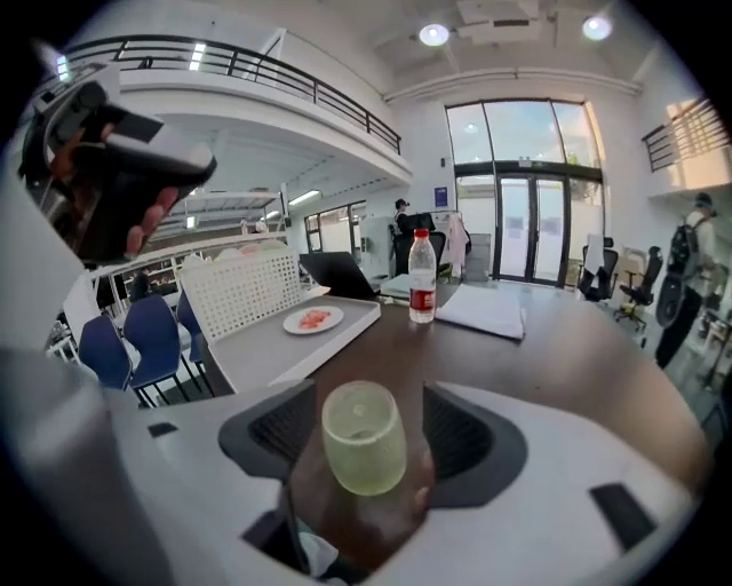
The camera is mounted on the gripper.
Prompt: What distance separates pixel (284, 333) from the camera (millimetres)? Roughly is fine. Answer in JSON.
Response: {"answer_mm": 374}

Prompt: Compute the norm of the vector from pixel (284, 333) to pixel (512, 262). Give it in millimetres. Roughly is fine. Answer in JSON.
Response: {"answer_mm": 4331}

Prompt: If you stretched a string from pixel (379, 260) straight to pixel (355, 185), how long would it be (millimetres)? Roughly is fine. Answer in JSON.
Response: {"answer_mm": 2204}

Prompt: Pixel (512, 262) closer than pixel (509, 339)? Answer in JSON.
Response: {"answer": false}

Prompt: How far from the camera would you say pixel (320, 279) is (millimetres)? Roughly is fine. Answer in JSON.
Response: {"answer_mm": 702}

